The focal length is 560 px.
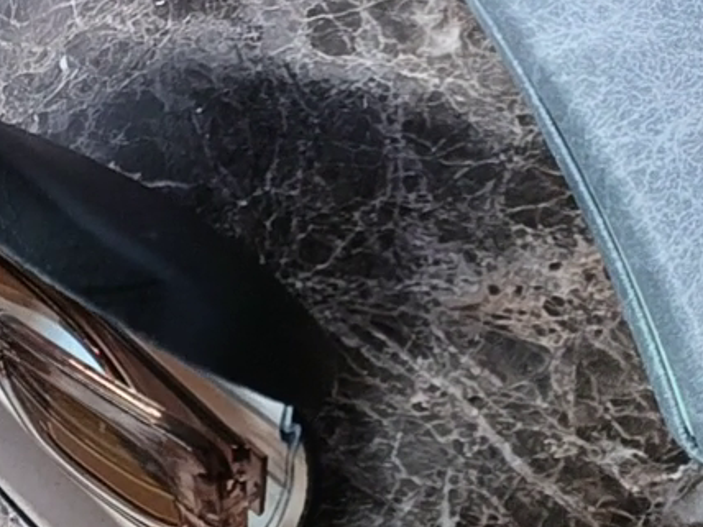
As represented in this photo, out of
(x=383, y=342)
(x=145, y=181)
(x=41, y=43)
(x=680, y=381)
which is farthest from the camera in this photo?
(x=41, y=43)

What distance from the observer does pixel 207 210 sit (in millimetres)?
135

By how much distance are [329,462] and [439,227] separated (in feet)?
0.173

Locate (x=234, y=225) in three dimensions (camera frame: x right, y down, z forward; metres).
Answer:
(-0.028, -0.009, 0.132)

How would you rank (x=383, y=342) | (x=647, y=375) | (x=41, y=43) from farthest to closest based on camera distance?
(x=41, y=43)
(x=383, y=342)
(x=647, y=375)

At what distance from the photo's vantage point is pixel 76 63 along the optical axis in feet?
0.567

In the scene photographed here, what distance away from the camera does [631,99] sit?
6.8 cm

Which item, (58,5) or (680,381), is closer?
(680,381)

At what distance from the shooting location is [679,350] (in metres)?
0.064

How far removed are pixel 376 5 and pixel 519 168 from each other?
55 millimetres

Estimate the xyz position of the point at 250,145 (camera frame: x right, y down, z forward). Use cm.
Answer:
(-2.4, -2.9, 13.4)

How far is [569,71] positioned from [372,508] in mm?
87

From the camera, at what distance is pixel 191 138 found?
14.3 centimetres

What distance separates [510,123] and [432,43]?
0.027 metres

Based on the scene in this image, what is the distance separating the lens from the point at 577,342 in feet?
0.320

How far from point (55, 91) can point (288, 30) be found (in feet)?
0.314

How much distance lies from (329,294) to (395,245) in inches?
0.68

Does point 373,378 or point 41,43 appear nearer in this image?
point 373,378

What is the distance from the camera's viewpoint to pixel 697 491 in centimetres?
8.3

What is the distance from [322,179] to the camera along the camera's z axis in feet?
0.409

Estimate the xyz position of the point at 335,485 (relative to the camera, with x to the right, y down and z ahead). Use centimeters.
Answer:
(-0.3, 4.5, 10.9)

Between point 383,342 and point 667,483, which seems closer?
point 667,483

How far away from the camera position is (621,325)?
95 millimetres
